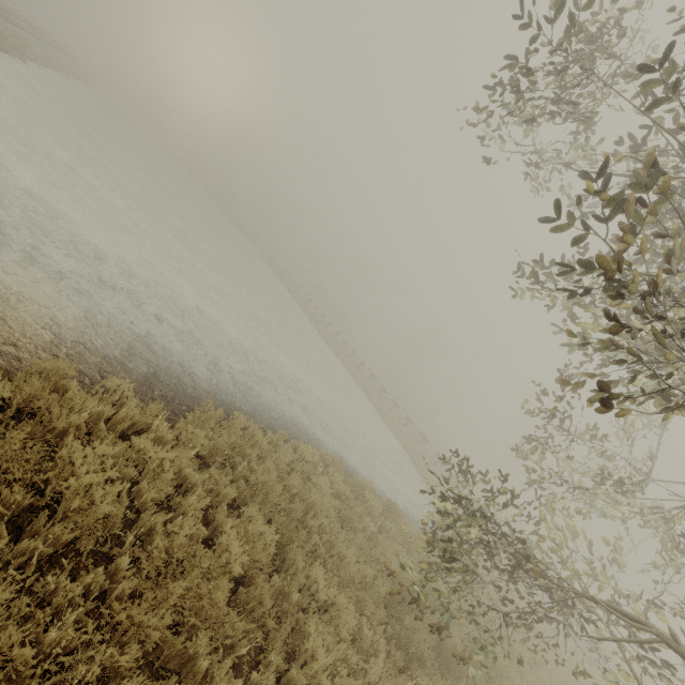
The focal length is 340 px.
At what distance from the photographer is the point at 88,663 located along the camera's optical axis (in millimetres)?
2654

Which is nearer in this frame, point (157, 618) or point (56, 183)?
point (157, 618)

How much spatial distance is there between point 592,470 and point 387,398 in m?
25.5

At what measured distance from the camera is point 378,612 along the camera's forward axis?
21.0ft

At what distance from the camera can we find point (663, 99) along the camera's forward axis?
9.16 feet

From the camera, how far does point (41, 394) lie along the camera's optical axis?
407cm

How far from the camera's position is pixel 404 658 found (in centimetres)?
593

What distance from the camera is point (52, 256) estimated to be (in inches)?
290

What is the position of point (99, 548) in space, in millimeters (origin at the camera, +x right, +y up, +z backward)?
(-2560, -2167, -3602)

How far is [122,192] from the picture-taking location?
17500 mm

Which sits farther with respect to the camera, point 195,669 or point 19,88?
point 19,88

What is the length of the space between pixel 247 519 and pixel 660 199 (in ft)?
20.0

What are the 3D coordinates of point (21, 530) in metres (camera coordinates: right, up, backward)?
(-3.02, -1.77, -3.23)

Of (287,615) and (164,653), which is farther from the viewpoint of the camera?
(287,615)

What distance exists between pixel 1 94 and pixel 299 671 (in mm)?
21959

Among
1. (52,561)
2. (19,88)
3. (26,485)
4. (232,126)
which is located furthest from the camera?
(232,126)

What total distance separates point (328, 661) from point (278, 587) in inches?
42.6

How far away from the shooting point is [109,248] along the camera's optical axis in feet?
33.7

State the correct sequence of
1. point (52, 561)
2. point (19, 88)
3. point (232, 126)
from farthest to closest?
point (232, 126), point (19, 88), point (52, 561)

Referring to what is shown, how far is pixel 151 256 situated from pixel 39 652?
1274 centimetres

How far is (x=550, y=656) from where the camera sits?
12.0 m

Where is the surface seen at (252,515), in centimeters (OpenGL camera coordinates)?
(-138, -265, -524)
